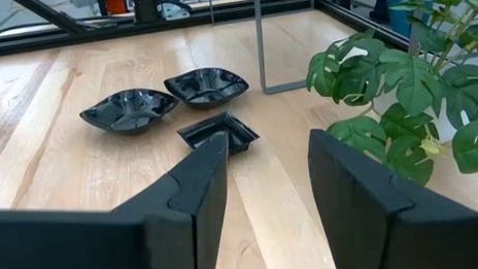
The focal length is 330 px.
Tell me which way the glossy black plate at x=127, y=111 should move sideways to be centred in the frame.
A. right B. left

A

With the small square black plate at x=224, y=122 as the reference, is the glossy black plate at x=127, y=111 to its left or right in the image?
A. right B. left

B

